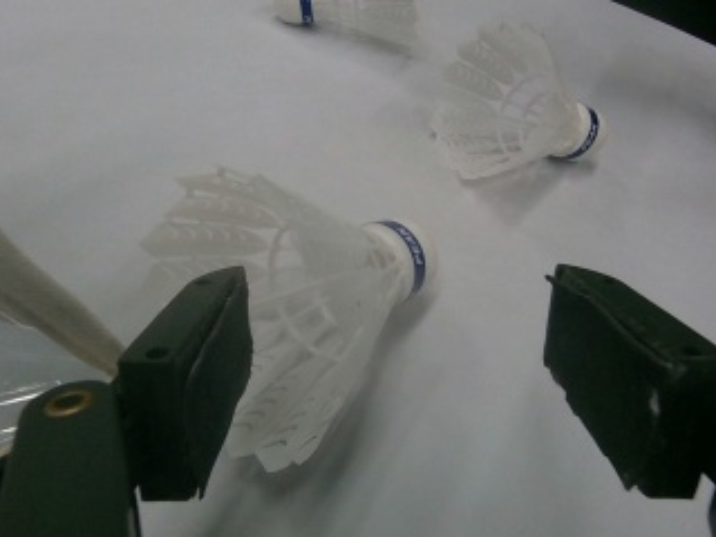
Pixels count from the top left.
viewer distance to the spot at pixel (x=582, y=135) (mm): 223
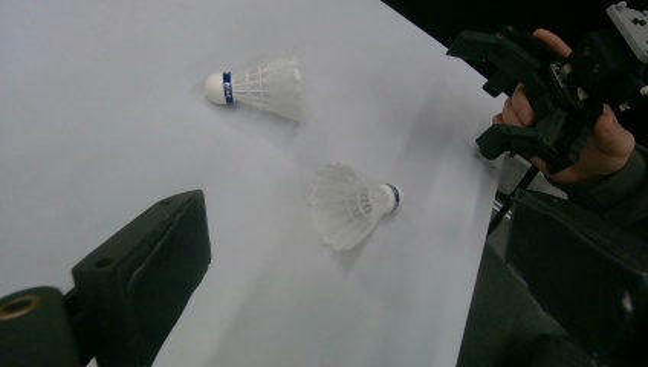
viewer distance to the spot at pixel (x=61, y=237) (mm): 197
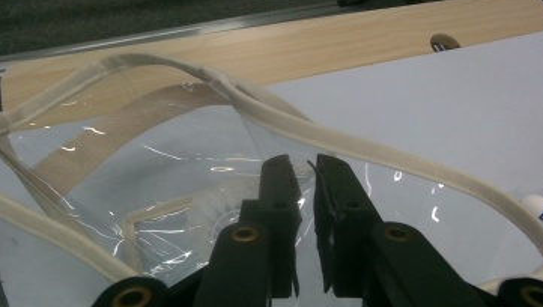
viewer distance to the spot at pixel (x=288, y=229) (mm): 79
